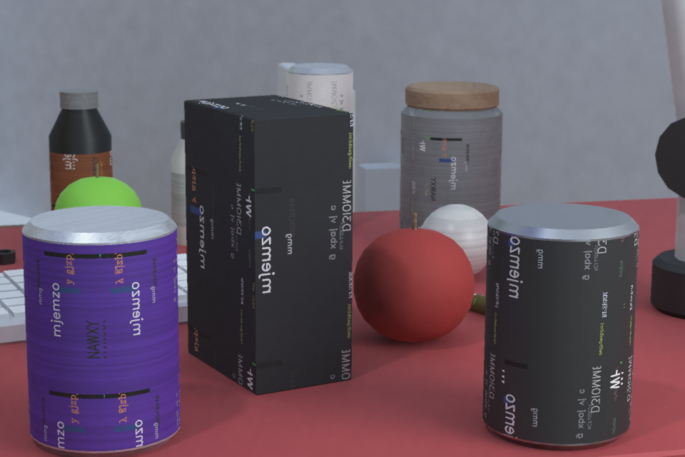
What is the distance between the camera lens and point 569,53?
12.193 ft

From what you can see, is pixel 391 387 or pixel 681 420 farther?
pixel 391 387

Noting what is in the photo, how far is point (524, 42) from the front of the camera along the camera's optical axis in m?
3.81

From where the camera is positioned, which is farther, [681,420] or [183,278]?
[183,278]

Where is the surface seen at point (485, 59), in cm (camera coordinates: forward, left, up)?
(389.8, -37.1, 43.7)

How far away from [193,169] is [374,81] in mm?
3343

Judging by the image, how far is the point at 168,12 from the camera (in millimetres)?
4725

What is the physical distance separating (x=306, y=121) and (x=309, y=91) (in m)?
0.40

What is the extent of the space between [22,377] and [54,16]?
14.567 ft

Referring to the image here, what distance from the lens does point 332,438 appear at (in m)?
0.75

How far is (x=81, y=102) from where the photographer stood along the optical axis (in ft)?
3.86

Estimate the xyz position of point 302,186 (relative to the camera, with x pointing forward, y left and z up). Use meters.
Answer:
(0.802, 0.022, 0.022)

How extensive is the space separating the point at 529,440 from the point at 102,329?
21.2 centimetres

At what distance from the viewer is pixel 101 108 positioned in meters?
5.03

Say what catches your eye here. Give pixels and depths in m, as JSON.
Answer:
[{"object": "box", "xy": [270, 240], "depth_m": 0.799}]

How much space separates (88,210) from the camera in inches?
29.47

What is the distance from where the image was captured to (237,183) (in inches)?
31.74
